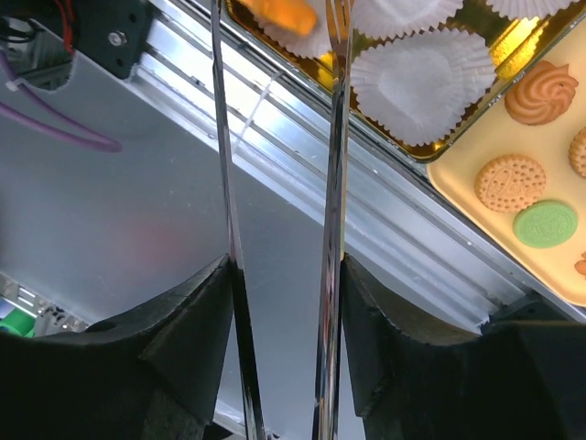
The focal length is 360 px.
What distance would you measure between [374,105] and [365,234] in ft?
0.44

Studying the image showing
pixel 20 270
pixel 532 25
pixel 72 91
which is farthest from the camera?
pixel 20 270

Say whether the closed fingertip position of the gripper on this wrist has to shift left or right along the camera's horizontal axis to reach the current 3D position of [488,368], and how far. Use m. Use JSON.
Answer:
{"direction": "right", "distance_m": 0.025}

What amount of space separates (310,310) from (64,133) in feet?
0.97

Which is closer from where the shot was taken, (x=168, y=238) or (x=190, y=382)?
(x=190, y=382)

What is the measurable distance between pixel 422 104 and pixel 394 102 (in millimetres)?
20

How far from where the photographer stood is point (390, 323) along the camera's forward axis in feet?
0.25

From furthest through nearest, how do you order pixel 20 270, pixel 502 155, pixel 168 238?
1. pixel 20 270
2. pixel 168 238
3. pixel 502 155

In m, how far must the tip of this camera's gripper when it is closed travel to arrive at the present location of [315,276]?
0.24

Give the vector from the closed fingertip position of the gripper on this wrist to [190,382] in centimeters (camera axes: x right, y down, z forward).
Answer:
(-2.2, 2.3, -5.9)

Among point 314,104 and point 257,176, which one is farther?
point 257,176

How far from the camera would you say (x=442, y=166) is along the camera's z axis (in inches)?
11.35

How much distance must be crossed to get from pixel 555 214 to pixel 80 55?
0.42m

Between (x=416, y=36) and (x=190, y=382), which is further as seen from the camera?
(x=416, y=36)

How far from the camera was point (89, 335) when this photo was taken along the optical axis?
68 millimetres

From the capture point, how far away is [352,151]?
12.00 inches

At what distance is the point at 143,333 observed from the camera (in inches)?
2.74

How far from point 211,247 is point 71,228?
19.1cm

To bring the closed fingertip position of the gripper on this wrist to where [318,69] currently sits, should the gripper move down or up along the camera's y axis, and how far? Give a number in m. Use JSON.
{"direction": "up", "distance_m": 0.119}

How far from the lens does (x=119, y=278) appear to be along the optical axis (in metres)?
0.47

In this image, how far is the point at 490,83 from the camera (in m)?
0.23

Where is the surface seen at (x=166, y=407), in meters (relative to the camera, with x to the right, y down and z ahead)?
(-0.028, 0.040, 0.075)

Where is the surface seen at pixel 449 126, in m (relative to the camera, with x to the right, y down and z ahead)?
(0.101, -0.061, 0.242)

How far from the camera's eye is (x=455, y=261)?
1.112 ft

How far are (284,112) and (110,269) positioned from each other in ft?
1.07

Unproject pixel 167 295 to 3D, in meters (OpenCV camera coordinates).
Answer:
(-0.037, 0.021, 0.099)

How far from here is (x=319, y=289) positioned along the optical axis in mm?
397
